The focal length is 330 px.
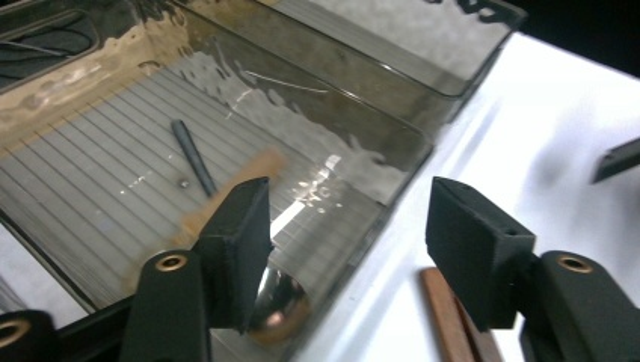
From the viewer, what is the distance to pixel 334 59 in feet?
0.720

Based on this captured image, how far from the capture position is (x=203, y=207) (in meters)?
0.217

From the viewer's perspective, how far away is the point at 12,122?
23.0 centimetres

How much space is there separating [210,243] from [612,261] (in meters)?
0.283

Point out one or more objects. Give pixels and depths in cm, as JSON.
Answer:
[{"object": "dark slim utensil", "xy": [192, 159], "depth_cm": 23.8}, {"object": "wooden-handled spoon", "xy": [280, 300], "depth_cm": 17.3}]

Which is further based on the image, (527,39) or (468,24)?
(527,39)

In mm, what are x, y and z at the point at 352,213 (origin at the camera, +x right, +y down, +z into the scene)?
(22, 23, 229)

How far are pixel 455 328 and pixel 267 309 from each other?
104 millimetres

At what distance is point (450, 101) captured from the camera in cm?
19.5

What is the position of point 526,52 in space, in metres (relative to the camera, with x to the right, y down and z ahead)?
(0.233, -0.146, 0.368)

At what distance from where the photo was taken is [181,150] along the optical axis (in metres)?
0.245

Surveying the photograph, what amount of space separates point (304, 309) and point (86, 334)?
12.4 centimetres

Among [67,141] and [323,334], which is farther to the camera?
[67,141]

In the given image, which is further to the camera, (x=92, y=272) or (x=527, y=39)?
(x=527, y=39)

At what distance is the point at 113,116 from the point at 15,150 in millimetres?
66

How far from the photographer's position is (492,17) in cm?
28.4

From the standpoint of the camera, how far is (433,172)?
10.14 inches

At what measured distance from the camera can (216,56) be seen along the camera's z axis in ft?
0.781
